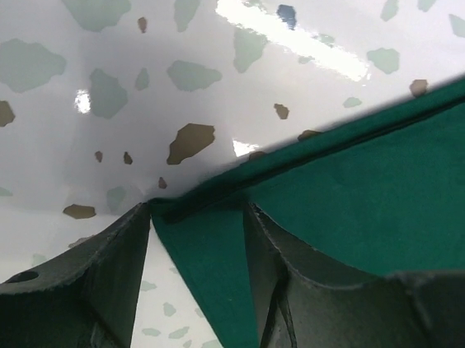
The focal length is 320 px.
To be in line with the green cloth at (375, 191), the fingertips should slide 0.090 metres right.
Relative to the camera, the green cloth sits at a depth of 0.163 metres.
